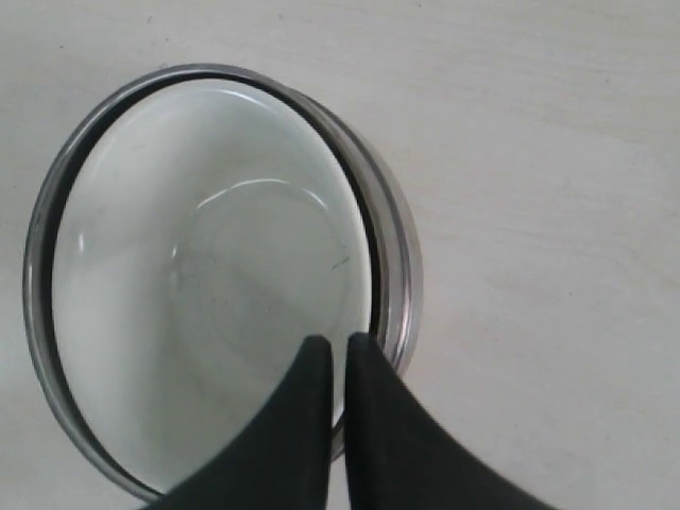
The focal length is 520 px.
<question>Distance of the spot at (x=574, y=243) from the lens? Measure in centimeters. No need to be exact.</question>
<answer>20 cm</answer>
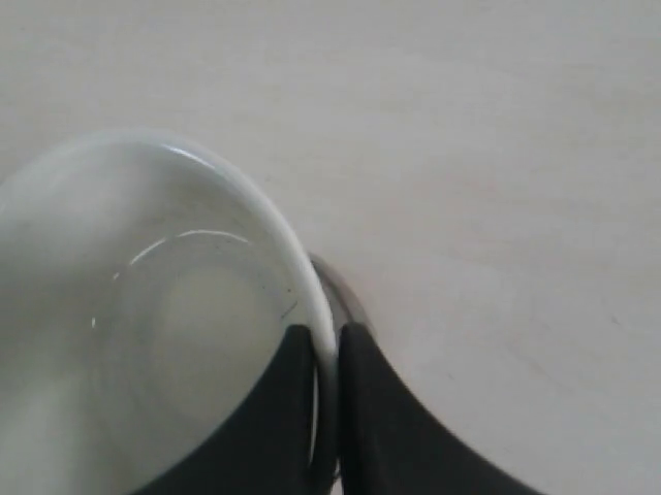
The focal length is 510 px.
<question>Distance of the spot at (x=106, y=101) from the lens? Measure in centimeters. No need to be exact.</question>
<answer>44 cm</answer>
